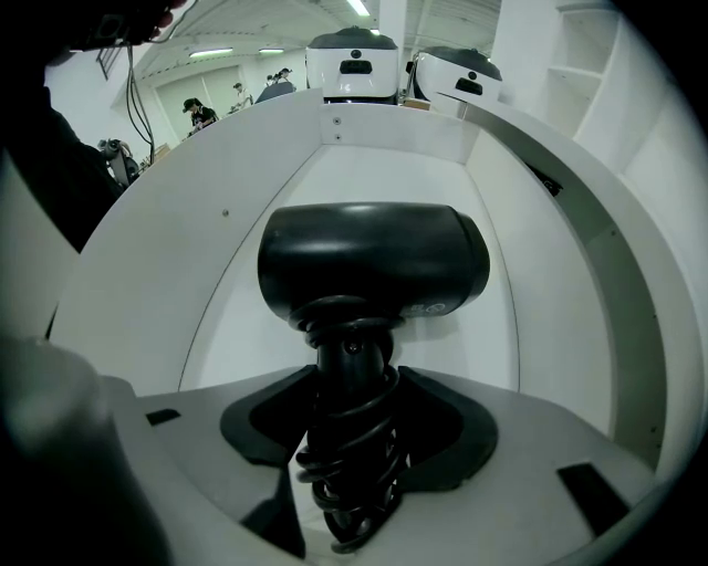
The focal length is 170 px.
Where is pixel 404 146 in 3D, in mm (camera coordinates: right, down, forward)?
(88, -244, 243)

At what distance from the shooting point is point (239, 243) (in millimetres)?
157

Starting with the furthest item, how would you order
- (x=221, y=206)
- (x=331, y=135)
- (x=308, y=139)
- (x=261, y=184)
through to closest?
(x=331, y=135) → (x=308, y=139) → (x=261, y=184) → (x=221, y=206)

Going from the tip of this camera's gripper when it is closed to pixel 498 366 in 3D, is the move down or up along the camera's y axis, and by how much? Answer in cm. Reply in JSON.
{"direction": "down", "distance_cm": 2.0}

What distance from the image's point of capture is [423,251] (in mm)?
76

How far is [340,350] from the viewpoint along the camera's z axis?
0.084 meters

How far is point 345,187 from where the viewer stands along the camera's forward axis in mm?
198

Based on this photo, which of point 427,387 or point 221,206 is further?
point 221,206

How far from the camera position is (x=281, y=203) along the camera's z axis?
0.611 ft

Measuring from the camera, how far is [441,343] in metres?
0.121

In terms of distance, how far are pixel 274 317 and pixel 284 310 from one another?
0.160ft

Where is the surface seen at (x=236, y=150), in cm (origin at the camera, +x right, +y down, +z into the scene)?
(-11.6, -12.9, 11.7)

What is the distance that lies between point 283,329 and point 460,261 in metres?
0.128

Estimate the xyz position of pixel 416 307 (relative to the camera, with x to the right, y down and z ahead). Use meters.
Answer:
(0.034, 0.014, 0.089)

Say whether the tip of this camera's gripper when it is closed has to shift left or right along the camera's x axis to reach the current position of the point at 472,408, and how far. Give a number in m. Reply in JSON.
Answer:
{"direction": "right", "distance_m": 0.051}

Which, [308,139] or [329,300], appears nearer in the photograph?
[329,300]

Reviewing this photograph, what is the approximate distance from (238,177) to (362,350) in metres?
0.194

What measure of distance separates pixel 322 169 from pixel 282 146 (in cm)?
6.6

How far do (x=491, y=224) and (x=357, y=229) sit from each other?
20.3 centimetres

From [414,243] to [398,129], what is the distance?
0.287 meters

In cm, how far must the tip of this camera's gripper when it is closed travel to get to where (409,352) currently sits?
5.0

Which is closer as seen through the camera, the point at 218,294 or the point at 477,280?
the point at 477,280

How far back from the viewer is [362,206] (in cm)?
8.6

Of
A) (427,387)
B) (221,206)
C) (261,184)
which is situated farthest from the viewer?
(261,184)

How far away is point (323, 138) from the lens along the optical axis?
25.8 centimetres

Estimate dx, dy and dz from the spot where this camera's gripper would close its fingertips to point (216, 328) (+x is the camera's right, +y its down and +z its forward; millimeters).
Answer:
(-116, -12, 13)

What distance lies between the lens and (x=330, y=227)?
0.080 meters
